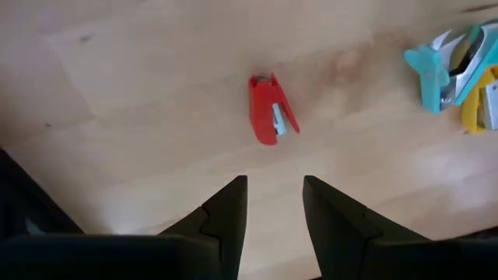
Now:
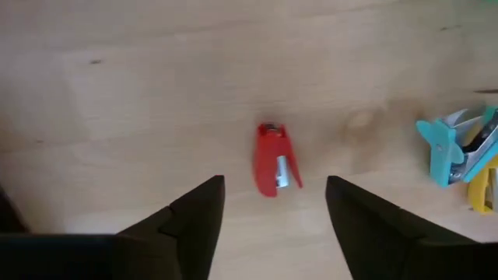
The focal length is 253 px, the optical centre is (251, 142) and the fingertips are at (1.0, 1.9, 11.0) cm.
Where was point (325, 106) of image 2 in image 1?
[311, 49]
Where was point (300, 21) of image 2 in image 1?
out of view
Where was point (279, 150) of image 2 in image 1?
[272, 99]
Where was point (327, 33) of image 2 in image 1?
out of view
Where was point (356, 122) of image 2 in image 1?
[344, 61]
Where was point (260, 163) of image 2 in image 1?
[256, 114]
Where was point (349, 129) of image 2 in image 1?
[338, 69]
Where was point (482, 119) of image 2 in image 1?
[467, 38]
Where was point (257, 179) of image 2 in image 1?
[256, 130]
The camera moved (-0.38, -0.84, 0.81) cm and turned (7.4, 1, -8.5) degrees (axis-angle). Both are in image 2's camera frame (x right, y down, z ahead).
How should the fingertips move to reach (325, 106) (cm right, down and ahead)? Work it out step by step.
Same point in image 1: (311, 49)
Lens distortion: small
With the camera's turn undone = (311, 49) rotated by (-7.4, -1, 8.5) degrees = (315, 94)
Shift in y = 94 − 106 = -12 px
Pixels from centre = 94 − 142 = -48 px
Depth = (focal length × move down − pixels from centre × move ahead) ÷ shift = (253 × (-0.84) − (-48) × 0.81) ÷ (-12) = (-212.52 − (-38.88)) ÷ (-12) = -173.64 ÷ (-12) = 14.5 cm
Right of the camera = (x − centre x) × depth ÷ focal length = (325 − 251) × 14.5 ÷ 253 = 4.2 cm
Down from the camera = (y − centre y) × depth ÷ focal length = (106 − 142) × 14.5 ÷ 253 = -2.1 cm
From the fingertips = (right, down, depth) − fingertips = (4.2, -2.1, 14.5) − (1.0, 1.9, 11.0) = (3.2, -4.0, 3.5) cm
Between the fingers? no
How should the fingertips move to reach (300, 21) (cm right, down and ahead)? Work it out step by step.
Same point in image 1: out of view, so can't triangulate
Depth by eye ≈ 12.1 cm
Right of the camera = (x − centre x) × depth ÷ focal length = (300 − 251) × 12.1 ÷ 253 = 2.3 cm
Down from the camera = (y − centre y) × depth ÷ focal length = (21 − 142) × 12.1 ÷ 253 = -5.8 cm
From the fingertips = (right, down, depth) − fingertips = (2.3, -5.8, 12.1) − (1.0, 1.9, 11.0) = (1.3, -7.7, 1.1) cm
Between the fingers? no
